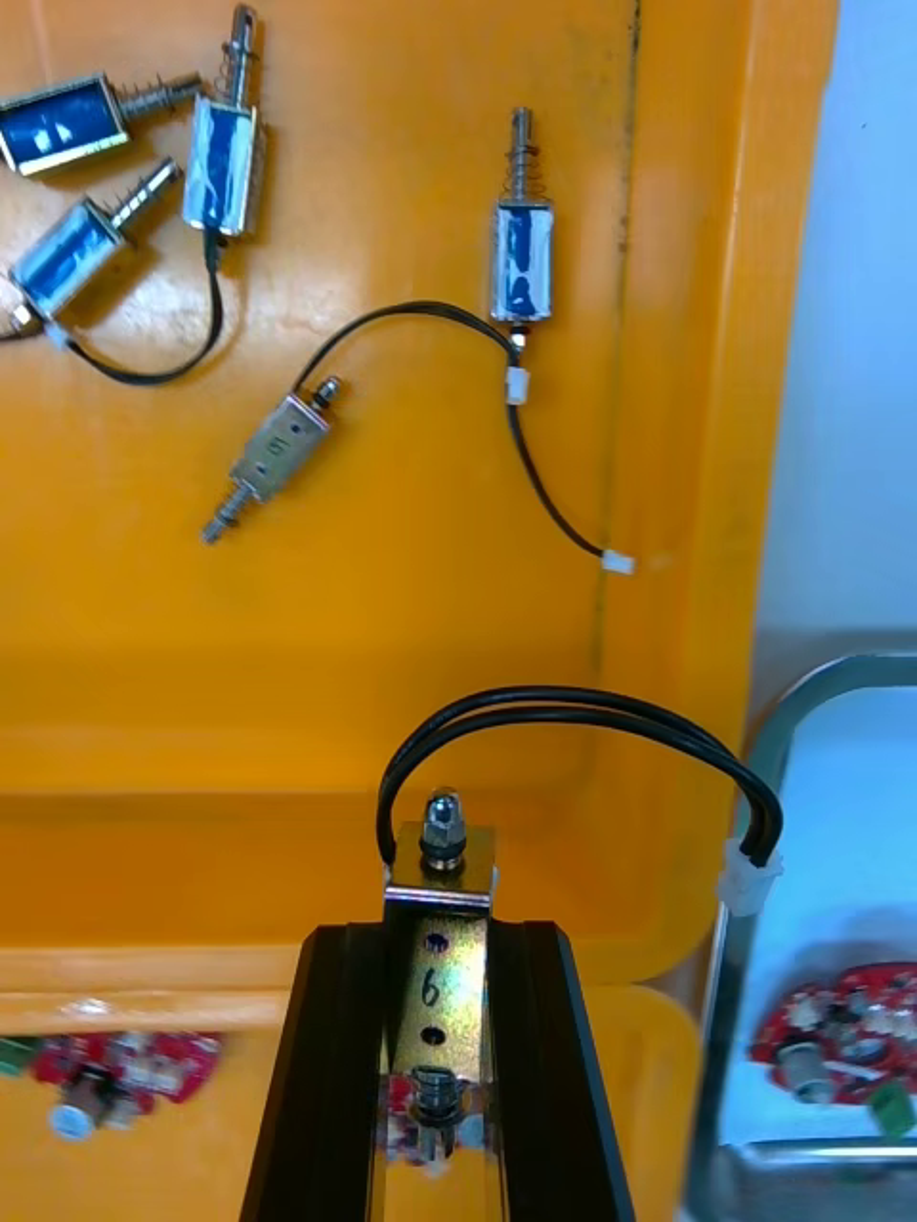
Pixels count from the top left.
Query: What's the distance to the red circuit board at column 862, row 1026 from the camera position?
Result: 28.0cm
